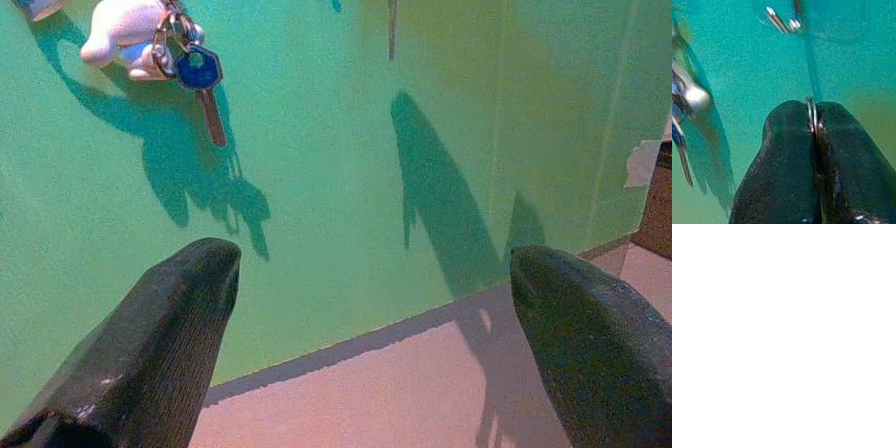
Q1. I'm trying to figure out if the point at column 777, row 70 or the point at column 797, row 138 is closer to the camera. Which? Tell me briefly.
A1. Closer: the point at column 797, row 138

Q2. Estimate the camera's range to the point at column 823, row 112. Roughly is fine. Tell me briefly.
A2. About 4 in.

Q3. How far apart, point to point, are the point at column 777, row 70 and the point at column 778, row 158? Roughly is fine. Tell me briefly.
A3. About 3 in apart.

